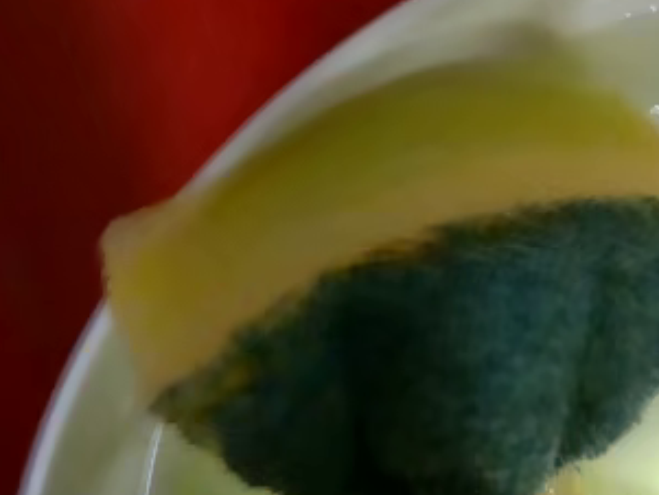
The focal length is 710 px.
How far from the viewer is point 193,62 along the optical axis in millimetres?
87

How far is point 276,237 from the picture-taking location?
0.272 feet

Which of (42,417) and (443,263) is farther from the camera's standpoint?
(42,417)

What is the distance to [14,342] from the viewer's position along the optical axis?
0.095 m

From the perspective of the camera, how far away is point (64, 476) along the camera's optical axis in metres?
0.094

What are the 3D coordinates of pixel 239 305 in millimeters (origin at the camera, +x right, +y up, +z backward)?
(-9, -6, -82)

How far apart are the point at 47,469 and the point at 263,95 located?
0.173 feet

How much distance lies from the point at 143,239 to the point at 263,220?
16 millimetres

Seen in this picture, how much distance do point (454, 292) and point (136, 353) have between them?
39 mm

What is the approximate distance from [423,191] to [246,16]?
29 mm

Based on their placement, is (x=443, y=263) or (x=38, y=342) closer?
(x=443, y=263)

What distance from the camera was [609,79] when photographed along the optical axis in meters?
0.083

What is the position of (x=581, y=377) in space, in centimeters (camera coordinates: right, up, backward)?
(2.9, -1.5, -7.7)

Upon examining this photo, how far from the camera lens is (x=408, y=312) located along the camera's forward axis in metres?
0.075

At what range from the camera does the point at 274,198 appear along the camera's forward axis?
85 millimetres

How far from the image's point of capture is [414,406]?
0.074 m

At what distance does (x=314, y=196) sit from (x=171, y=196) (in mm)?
19

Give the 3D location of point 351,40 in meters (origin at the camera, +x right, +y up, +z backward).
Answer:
(0.003, 0.024, -0.085)

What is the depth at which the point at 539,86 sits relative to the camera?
0.273 ft
